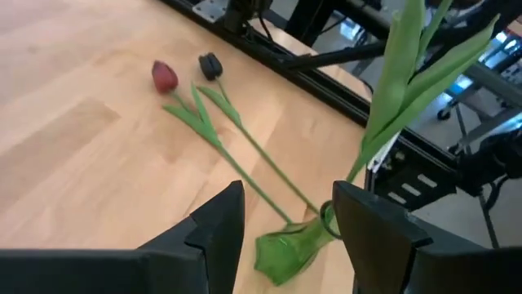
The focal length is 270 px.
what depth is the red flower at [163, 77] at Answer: about 381 mm
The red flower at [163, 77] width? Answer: about 34 mm
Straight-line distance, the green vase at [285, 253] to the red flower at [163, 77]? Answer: about 292 mm
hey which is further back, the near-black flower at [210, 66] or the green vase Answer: the near-black flower
